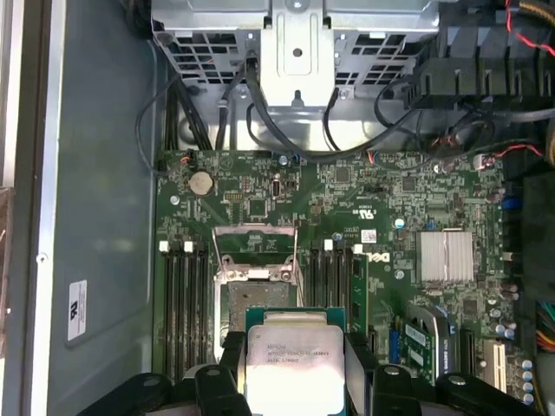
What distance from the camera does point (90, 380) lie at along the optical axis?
201 mm

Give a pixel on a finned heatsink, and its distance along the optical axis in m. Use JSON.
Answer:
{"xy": [444, 255], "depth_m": 0.285}

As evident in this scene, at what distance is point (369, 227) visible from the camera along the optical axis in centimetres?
29.8

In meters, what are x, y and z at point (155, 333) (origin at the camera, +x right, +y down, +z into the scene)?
(-0.102, 0.103, 0.291)

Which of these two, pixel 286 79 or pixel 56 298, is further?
pixel 286 79

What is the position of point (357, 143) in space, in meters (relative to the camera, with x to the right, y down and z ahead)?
(0.075, -0.063, 0.316)

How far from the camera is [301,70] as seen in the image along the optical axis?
223 millimetres

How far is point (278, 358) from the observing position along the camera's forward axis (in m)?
0.149

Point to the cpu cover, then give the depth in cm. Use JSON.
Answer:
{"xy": [256, 230], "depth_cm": 29.5}

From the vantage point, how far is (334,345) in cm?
15.0

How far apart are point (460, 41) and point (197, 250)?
0.802 ft

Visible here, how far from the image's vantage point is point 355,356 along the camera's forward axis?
130 millimetres

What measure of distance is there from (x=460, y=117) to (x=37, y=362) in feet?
1.075

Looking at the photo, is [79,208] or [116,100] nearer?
[79,208]

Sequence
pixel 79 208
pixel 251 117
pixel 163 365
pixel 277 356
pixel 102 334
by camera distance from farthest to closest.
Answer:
pixel 251 117 > pixel 163 365 > pixel 102 334 > pixel 79 208 > pixel 277 356

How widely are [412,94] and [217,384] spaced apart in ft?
0.756

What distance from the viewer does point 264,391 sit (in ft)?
0.487

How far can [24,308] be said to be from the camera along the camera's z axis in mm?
148

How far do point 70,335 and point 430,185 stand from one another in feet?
0.937
